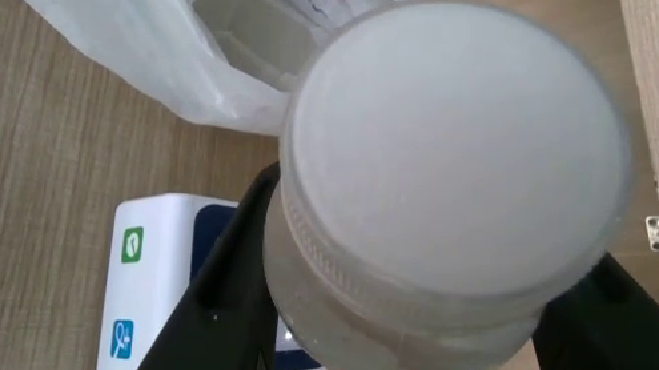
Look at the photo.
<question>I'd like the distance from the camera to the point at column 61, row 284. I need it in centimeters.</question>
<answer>Close to 21.7 centimeters.</answer>
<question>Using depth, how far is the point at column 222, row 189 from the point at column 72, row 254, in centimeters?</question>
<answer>9.6 centimeters</answer>
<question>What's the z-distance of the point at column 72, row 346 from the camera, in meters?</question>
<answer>Maybe 0.214 meters.</answer>
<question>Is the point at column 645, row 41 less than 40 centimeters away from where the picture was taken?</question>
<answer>yes</answer>
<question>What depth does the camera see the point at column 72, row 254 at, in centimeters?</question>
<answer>I'd estimate 22.2 centimeters.</answer>
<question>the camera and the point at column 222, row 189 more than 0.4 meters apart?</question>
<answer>no</answer>
